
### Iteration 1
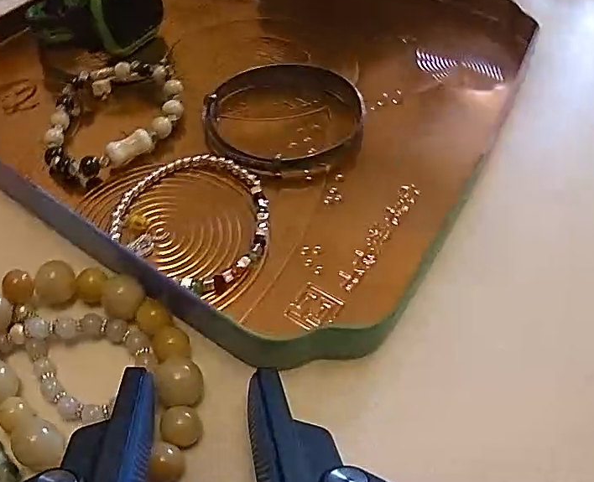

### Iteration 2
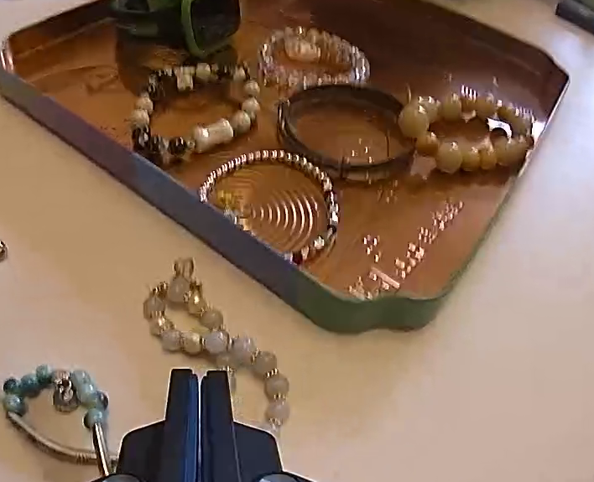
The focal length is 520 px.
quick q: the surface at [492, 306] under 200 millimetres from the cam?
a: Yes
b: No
a
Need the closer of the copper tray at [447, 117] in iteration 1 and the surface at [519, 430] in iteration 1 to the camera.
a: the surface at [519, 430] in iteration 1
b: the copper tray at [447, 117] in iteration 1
a
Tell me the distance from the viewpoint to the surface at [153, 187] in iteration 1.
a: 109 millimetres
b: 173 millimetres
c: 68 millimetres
b
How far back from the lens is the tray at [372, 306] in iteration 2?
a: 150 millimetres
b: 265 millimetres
a
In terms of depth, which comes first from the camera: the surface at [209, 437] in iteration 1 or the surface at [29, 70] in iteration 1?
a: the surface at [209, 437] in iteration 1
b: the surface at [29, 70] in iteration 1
a
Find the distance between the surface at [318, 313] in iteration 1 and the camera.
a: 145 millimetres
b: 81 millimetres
a
